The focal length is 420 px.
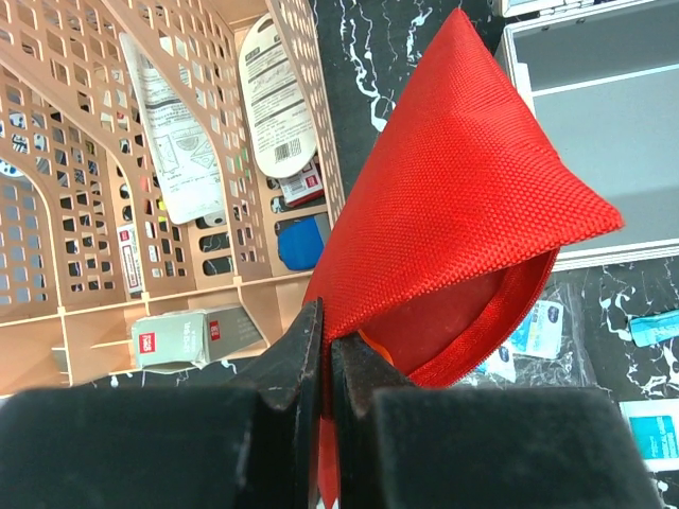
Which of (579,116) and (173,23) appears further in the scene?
(579,116)

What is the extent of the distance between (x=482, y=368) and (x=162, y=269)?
0.29 metres

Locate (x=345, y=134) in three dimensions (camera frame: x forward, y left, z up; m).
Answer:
(0.400, -0.013, 0.118)

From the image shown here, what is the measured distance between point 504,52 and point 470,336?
19.8 cm

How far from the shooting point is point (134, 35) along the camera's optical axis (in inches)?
9.17

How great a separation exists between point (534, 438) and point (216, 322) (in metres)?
0.27

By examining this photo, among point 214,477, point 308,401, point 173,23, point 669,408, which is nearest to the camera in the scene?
point 214,477

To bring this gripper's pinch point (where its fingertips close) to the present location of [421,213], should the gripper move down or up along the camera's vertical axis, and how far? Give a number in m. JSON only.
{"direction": "up", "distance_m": 0.030}

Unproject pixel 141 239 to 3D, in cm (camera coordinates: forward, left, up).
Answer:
(34.0, 15.6, 1.5)

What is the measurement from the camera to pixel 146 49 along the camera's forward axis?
244mm

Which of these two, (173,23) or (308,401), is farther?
(173,23)

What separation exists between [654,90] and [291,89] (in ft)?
1.01

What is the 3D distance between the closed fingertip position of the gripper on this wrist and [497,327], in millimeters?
65

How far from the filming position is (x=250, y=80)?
0.39 m

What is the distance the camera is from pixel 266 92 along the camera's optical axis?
381mm

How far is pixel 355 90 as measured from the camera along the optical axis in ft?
1.31

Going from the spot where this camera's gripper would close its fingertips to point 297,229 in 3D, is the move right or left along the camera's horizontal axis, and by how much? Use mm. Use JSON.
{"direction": "left", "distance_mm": 29}

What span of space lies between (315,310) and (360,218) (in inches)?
1.25

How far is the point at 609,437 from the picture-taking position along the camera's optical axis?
31 mm

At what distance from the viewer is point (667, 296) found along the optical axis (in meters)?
0.34

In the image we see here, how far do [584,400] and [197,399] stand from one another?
0.101ft

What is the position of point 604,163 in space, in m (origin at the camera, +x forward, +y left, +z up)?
(0.353, -0.234, 0.080)

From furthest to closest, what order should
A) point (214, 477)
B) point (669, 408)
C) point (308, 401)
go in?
point (669, 408) > point (308, 401) > point (214, 477)

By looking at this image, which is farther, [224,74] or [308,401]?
[224,74]

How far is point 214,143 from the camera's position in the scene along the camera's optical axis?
1.048ft

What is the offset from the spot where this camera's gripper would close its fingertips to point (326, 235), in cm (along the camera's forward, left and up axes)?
(22.0, 0.3, 3.8)

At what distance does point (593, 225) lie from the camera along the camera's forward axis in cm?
8.6
